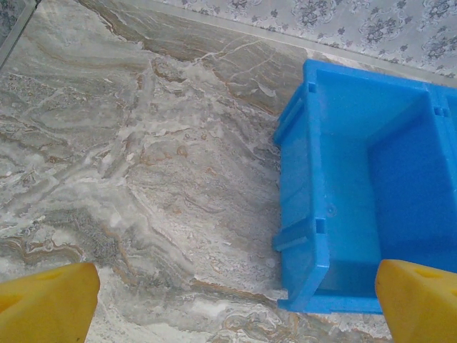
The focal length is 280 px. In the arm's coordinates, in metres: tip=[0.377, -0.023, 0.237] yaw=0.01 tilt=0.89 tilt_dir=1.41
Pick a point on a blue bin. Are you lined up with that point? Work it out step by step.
Blue bin: pixel (367, 139)
Spot straight below the gripper: (194, 291)
Offset right in the image ≈ 0.228 m
Offset up in the image ≈ 0.195 m
Image right, in the arm's axes = (cos(yaw), sin(yaw)) = (cos(0.01), sin(0.01)) = (1.000, 0.010)
Image up, in the arm's axes = (-sin(yaw), cos(yaw)) = (-0.010, 1.000)
Move = offset right × image right + offset up × image up = 0.228 × (1.000, 0.010) + 0.195 × (-0.010, 1.000) = (0.226, 0.197) m
New position = tip + move = (0.377, -0.023) + (0.226, 0.197) = (0.603, 0.174) m
Length of the move = √(0.226² + 0.197²) = 0.300 m
Lined up (within 0.02 m)? 0.300 ≥ 0.02, so no
